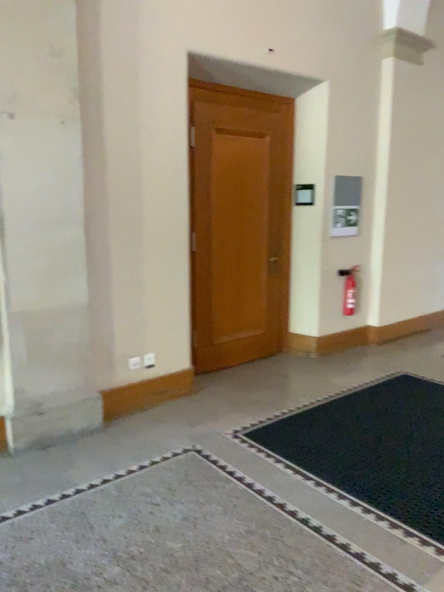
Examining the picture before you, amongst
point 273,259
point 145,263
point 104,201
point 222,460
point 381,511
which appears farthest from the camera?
point 273,259

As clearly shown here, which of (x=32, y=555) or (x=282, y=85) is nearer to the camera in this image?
(x=32, y=555)

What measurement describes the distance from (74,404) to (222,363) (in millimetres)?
1659

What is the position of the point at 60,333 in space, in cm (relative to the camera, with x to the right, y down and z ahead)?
(-104, 28, 320)

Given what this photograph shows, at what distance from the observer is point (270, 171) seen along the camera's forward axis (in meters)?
4.69

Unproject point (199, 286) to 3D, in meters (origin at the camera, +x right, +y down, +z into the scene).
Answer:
(-0.20, -0.02, 4.36)

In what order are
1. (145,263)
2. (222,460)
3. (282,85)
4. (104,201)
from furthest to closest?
(282,85), (145,263), (104,201), (222,460)

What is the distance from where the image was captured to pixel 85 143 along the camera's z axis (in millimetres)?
3225

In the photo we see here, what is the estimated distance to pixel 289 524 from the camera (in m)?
2.40

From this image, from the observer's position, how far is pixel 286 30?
164 inches

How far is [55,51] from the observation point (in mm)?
2947

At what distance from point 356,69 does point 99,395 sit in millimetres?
3809

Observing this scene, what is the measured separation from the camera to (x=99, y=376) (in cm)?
350

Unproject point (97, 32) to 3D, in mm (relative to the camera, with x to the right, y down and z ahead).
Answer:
(-796, -1652, 3178)

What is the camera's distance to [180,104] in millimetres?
3629

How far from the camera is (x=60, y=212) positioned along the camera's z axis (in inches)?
121

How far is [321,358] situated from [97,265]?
100 inches

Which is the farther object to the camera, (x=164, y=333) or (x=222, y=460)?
(x=164, y=333)

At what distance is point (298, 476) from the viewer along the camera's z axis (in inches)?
110

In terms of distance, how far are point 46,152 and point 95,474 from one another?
1914 millimetres

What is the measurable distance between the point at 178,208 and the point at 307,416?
5.94 ft

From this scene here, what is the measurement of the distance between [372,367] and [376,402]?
0.85m
